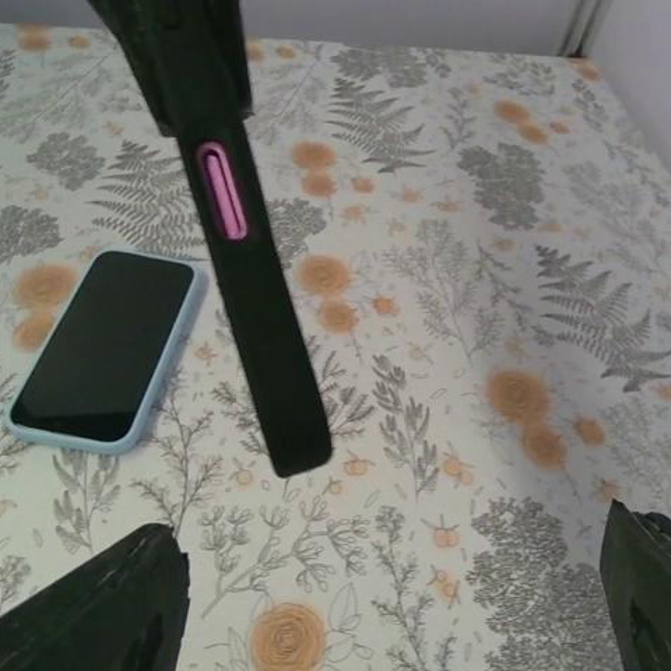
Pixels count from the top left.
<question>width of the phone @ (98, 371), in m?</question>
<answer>About 0.080 m.</answer>
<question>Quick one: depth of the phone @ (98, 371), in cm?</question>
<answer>About 37.3 cm.</answer>
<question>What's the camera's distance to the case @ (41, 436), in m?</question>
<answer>About 0.346 m.</answer>
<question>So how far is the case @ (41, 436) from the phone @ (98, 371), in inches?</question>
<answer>About 2.0 in.</answer>
